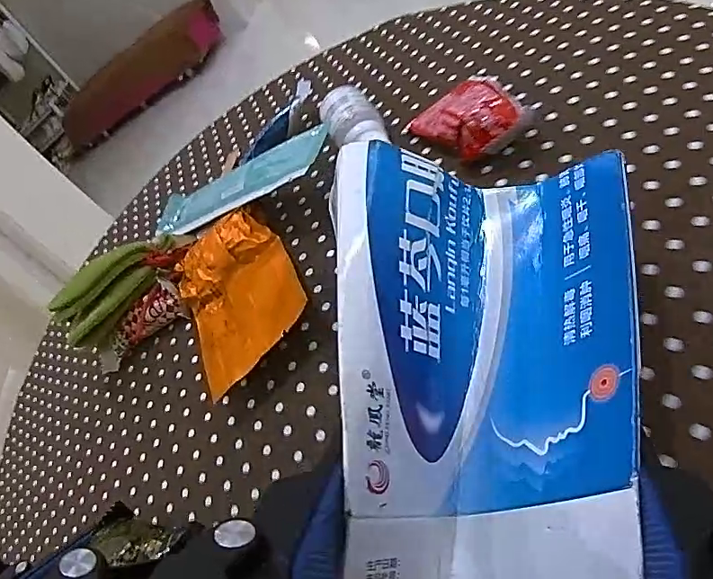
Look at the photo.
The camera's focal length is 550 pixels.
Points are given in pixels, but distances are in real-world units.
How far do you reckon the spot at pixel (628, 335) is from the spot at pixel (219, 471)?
17 cm
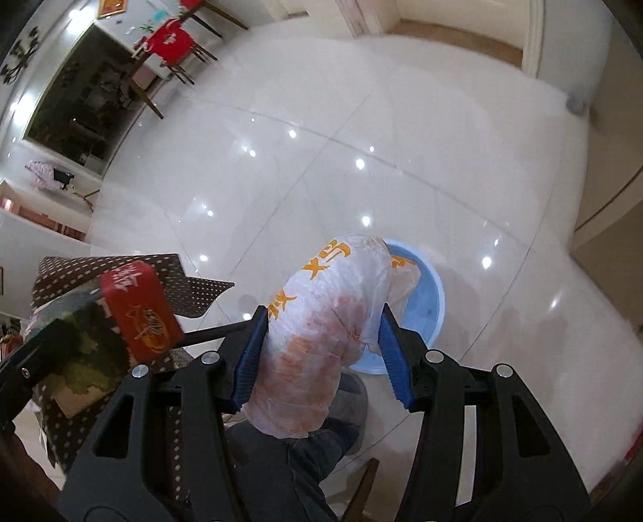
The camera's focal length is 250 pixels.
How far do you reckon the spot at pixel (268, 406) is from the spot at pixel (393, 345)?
6 cm
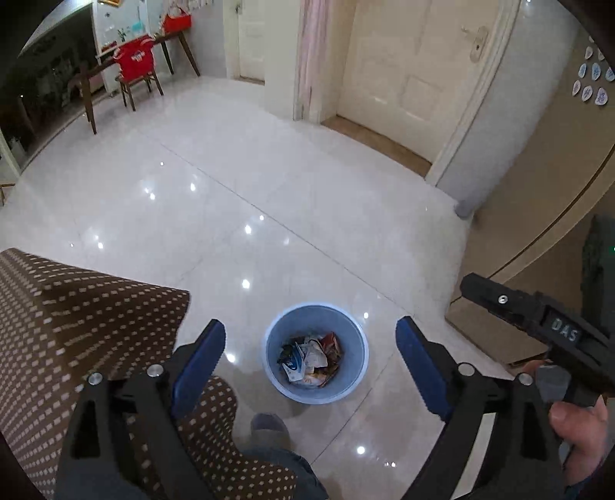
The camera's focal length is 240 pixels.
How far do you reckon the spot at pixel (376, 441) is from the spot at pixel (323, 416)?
21 cm
